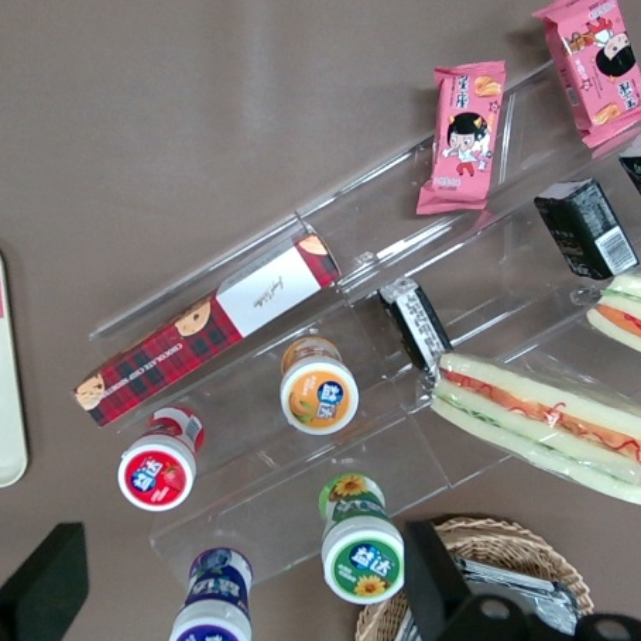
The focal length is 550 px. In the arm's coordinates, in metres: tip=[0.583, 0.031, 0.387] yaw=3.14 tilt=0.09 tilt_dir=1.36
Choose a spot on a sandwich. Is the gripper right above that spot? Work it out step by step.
Sandwich: pixel (586, 434)
Spot straight below the gripper: (283, 306)
Offset right in the image ≈ 0.188 m
Offset up in the image ≈ -0.046 m
Image right, in the arm's axes = (cos(yaw), sin(yaw)) = (cos(3.14), sin(3.14)) = (-1.000, 0.002)
Image up, in the arm's axes = (-sin(yaw), cos(yaw)) = (-0.002, -1.000)
Move = offset right × image right + offset up × image up = 0.188 × (-1.000, 0.002) + (-0.046) × (-0.002, -1.000) = (-0.188, 0.046) m
Target = tip + move = (0.583, 0.031) + (-0.188, 0.046) = (0.395, 0.077) m
Distance to move = √((-0.188)² + 0.046²) = 0.194 m
Lined up (within 0.02 m)? 0.194 ≥ 0.02, so no
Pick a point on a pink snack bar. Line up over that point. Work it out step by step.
Pink snack bar: pixel (470, 91)
Spot straight below the gripper: (283, 306)
Offset right in the image ≈ 0.156 m
Offset up in the image ≈ 0.183 m
Image right, in the arm's axes = (cos(yaw), sin(yaw)) = (cos(3.14), sin(3.14)) = (-1.000, 0.002)
Image up, in the arm's axes = (-sin(yaw), cos(yaw)) = (-0.002, -1.000)
Move = offset right × image right + offset up × image up = 0.156 × (-1.000, 0.002) + 0.183 × (-0.002, -1.000) = (-0.156, -0.183) m
Target = tip + move = (0.583, 0.031) + (-0.156, -0.183) = (0.427, -0.152) m
Distance to move = √((-0.156)² + (-0.183)²) = 0.240 m
Lined up to begin with (within 0.02 m)? 0.240 ≥ 0.02, so no
